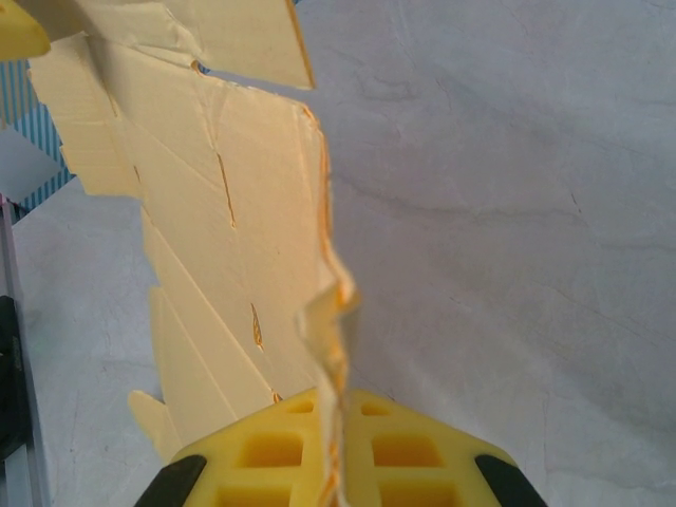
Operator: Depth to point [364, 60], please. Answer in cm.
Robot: It's roughly 48.0 cm from the lens.
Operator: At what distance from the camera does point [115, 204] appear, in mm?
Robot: Depth: 508 mm.
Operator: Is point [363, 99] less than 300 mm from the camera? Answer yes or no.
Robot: no
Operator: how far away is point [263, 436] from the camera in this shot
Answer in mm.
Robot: Approximately 71 mm.
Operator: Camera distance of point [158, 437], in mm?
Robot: Approximately 310 mm.
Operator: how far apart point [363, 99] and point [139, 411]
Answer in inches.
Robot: I get 14.4 in.
